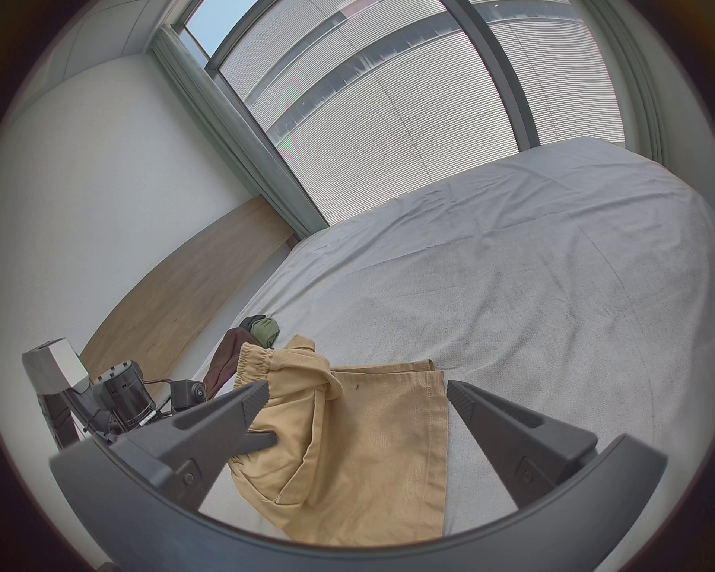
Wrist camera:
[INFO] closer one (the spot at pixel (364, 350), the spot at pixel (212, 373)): the spot at pixel (364, 350)
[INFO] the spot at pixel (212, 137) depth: 0.962 m
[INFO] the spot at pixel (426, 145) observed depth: 0.881 m
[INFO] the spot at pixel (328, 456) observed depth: 0.208 m
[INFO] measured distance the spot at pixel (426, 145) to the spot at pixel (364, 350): 1.107 m
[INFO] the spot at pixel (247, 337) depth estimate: 0.534 m
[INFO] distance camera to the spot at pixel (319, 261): 0.819 m
